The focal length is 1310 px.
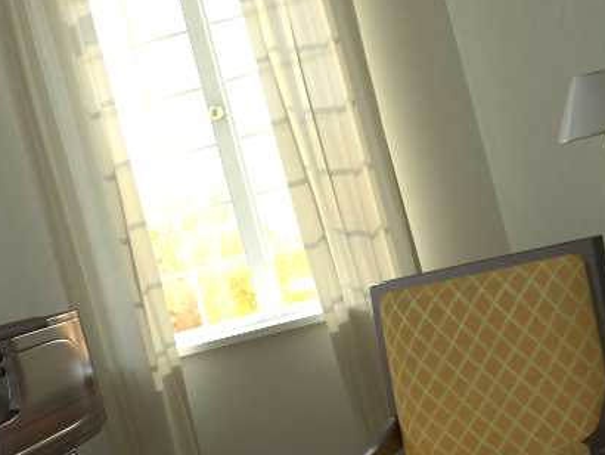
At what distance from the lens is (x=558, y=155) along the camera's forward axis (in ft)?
18.1

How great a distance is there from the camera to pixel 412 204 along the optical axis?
19.8 ft

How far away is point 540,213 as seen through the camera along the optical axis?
5.70 meters

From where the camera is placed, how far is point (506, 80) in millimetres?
5698

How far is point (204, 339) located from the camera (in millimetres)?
6472

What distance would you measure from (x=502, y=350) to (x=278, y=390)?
3.38 metres

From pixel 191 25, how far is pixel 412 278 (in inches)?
143

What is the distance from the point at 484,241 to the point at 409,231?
36 centimetres

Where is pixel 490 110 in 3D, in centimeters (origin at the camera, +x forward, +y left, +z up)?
(583, -85, 53)

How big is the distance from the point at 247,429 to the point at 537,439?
11.5 ft

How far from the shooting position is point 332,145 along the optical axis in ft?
19.4

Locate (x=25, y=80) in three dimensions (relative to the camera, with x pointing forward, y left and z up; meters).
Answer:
(6.25, 1.28, 0.69)

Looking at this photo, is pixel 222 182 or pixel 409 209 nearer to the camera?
pixel 409 209

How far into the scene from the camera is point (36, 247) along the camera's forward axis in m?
6.47

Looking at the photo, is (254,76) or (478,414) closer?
(478,414)

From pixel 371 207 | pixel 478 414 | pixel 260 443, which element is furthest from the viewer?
pixel 260 443

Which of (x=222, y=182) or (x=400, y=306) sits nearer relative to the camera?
(x=400, y=306)

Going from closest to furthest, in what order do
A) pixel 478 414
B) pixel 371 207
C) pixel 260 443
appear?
pixel 478 414, pixel 371 207, pixel 260 443

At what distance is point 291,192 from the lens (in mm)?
5975

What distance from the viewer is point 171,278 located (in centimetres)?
665

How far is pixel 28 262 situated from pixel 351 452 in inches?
71.2

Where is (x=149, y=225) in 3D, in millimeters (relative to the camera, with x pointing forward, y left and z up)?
(6664, 757, 13)

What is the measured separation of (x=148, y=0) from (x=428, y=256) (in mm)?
1932
